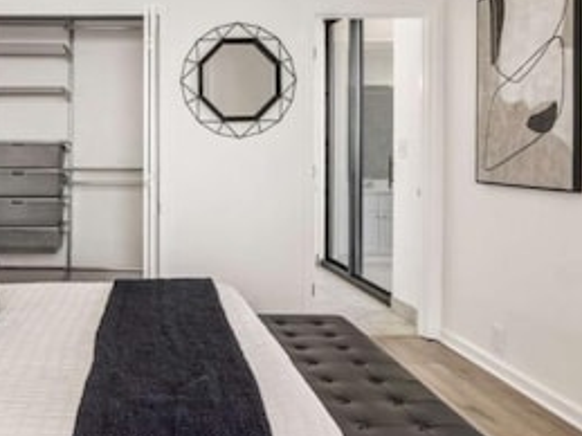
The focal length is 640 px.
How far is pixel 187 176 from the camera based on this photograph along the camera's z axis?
13.2ft

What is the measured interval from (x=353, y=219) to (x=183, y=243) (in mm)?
2388

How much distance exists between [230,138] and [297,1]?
0.96 metres

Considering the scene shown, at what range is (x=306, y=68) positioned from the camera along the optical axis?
13.5 ft

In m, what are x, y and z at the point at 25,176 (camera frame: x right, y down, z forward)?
(-1.81, -0.28, 4.09)

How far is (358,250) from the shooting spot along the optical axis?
6.07 meters

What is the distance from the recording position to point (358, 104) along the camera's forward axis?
19.2 feet

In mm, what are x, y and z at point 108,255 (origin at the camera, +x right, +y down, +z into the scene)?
(-1324, 271, 4491)

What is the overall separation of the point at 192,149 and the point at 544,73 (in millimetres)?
1952

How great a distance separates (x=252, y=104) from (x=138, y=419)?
2945 mm

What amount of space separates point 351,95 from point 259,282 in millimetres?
2456

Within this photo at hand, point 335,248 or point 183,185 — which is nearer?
point 183,185

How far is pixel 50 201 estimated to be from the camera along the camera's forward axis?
4153 mm

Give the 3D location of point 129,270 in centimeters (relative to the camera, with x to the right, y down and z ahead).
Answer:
(-117, 38, 448)

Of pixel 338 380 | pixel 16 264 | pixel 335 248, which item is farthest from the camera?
pixel 335 248

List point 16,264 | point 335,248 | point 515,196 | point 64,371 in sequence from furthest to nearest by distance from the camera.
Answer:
point 335,248 > point 16,264 > point 515,196 > point 64,371

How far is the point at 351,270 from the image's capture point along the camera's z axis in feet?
20.3

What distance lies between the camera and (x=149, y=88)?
143 inches

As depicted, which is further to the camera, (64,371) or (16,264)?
(16,264)

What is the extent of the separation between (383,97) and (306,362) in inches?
173

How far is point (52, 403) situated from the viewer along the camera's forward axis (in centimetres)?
145

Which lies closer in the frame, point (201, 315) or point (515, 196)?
point (201, 315)

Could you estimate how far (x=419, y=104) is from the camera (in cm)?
438
